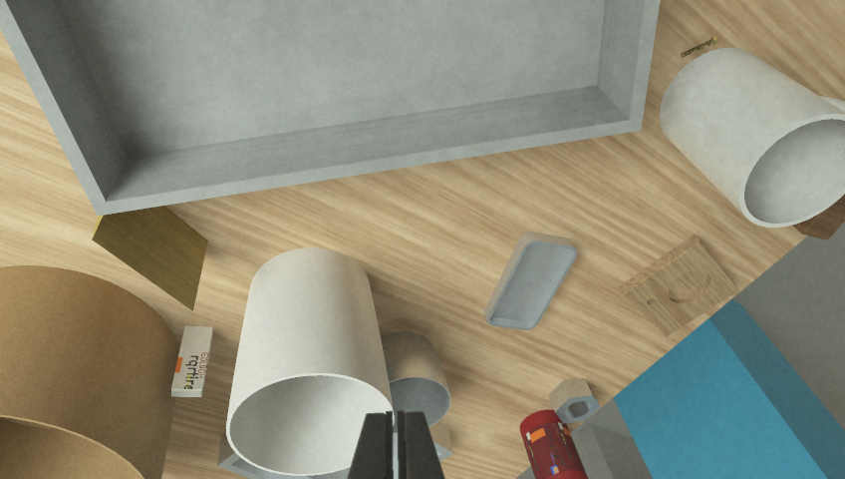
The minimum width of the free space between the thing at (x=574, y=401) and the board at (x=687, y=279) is 8.4 centimeters.
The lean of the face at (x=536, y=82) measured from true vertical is 90°.
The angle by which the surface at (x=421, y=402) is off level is 85°.
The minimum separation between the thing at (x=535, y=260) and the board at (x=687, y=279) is 6.0 centimeters.
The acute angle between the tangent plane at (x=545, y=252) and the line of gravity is 90°.
